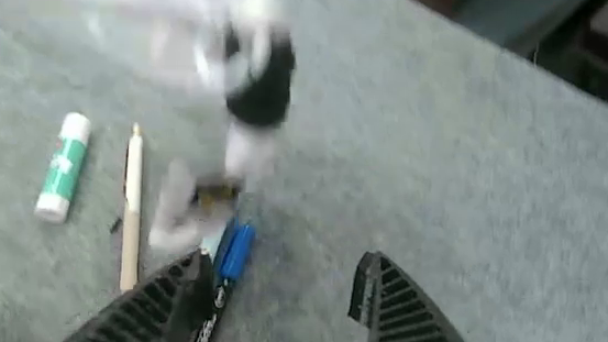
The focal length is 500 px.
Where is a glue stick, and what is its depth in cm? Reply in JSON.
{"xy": [64, 169], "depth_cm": 35.4}
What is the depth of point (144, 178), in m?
0.375
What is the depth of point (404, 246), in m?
0.369
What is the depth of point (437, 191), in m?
0.397
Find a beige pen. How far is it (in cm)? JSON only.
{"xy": [132, 178], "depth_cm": 36.2}
